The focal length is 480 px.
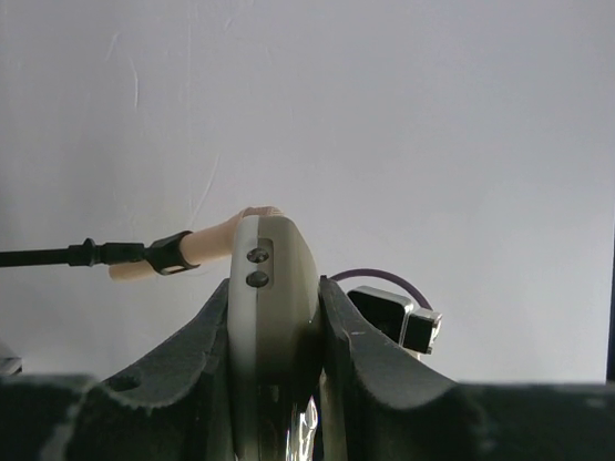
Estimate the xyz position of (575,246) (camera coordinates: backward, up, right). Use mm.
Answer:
(-792, -26, 436)

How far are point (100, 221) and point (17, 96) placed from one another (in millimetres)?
186

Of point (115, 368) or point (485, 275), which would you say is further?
point (485, 275)

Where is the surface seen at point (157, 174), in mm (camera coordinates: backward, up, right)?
(-650, 77, -207)

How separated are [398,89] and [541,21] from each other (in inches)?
9.98

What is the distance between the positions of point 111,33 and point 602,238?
815 mm

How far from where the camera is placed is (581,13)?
0.753m

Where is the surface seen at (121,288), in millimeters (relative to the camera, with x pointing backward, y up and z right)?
(-651, -81, -259)

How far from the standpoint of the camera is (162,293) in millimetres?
664

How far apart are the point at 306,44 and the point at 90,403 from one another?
69.5 centimetres

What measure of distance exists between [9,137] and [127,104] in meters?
0.152

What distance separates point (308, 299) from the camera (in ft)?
0.363

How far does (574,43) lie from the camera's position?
75.5 centimetres

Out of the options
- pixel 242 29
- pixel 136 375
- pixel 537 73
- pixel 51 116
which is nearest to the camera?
pixel 136 375

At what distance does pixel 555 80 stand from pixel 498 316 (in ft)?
1.252

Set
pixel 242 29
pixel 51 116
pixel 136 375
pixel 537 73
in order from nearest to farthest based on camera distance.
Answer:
pixel 136 375, pixel 51 116, pixel 242 29, pixel 537 73

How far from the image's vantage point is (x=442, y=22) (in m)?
0.709

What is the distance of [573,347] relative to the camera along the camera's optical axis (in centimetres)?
81.1

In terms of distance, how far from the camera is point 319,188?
0.698m

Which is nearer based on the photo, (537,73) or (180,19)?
(180,19)

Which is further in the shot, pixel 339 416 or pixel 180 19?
pixel 180 19

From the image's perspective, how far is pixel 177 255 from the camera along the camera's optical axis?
492mm

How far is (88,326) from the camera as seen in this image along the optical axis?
2.122ft
